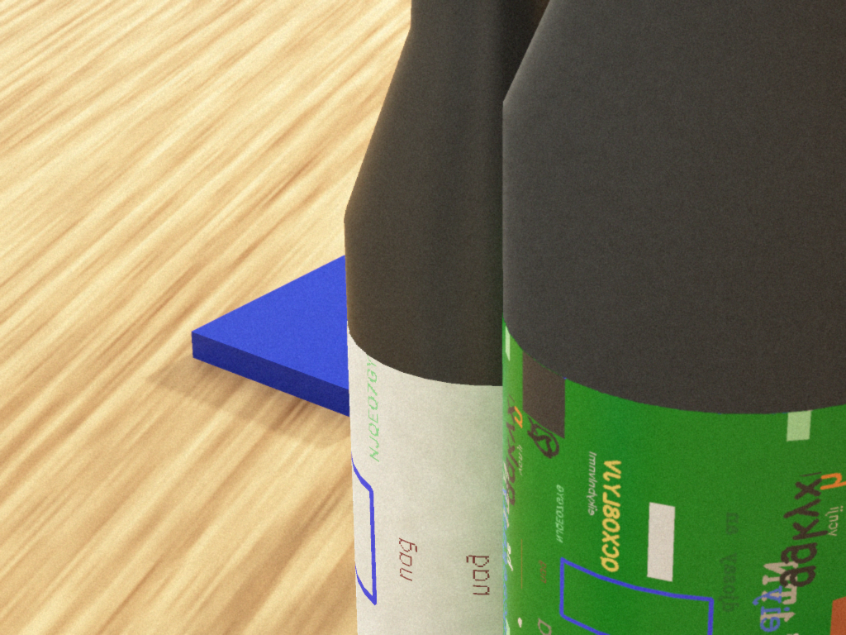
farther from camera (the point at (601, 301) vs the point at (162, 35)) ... point at (162, 35)
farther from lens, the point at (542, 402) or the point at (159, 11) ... point at (159, 11)
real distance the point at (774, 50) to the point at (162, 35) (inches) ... 27
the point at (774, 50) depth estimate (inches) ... 13
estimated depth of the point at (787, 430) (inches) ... 14
